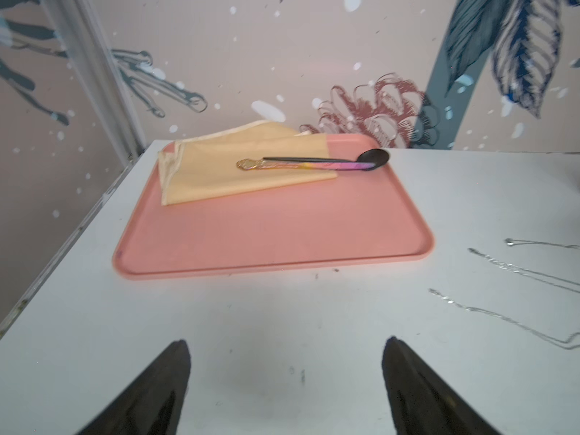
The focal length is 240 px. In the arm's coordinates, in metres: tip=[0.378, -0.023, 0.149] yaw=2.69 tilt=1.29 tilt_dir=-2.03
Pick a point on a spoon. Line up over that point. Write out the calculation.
Spoon: at (315, 164)
Spot straight below the gripper: (281, 421)
Gap right in the image ≈ 0.052 m
Gap up in the image ≈ 0.309 m
Image right, in the arm's axes = (cos(yaw), sin(yaw)) = (cos(2.69), sin(2.69)) = (-0.900, 0.436)
Image up, in the arm's axes = (-sin(yaw), cos(yaw)) = (-0.436, -0.900)
Move = gap right · image right + gap up · image up = 0.052 · (-0.900, 0.436) + 0.309 · (-0.436, -0.900) = (-0.182, -0.255) m
Goal = tip + move = (0.378, -0.023) + (-0.182, -0.255) = (0.196, -0.278) m
Distance to move = √((-0.182)² + (-0.255)²) = 0.313 m
Lined up before the move (within 0.02 m)? 0.313 ≥ 0.02, so no
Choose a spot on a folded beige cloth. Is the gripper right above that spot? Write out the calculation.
Folded beige cloth: at (240, 180)
Spot straight below the gripper: (281, 421)
Gap right in the image ≈ -0.065 m
Gap up in the image ≈ 0.266 m
Image right, in the arm's axes = (cos(yaw), sin(yaw)) = (cos(2.69), sin(2.69)) = (-0.900, 0.436)
Image up, in the arm's axes = (-sin(yaw), cos(yaw)) = (-0.436, -0.900)
Move = gap right · image right + gap up · image up = -0.065 · (-0.900, 0.436) + 0.266 · (-0.436, -0.900) = (-0.057, -0.268) m
Goal = tip + move = (0.378, -0.023) + (-0.057, -0.268) = (0.321, -0.291) m
Distance to move = √((-0.057)² + (-0.268)²) = 0.274 m
Lined up (within 0.02 m)? 0.274 ≥ 0.02, so no
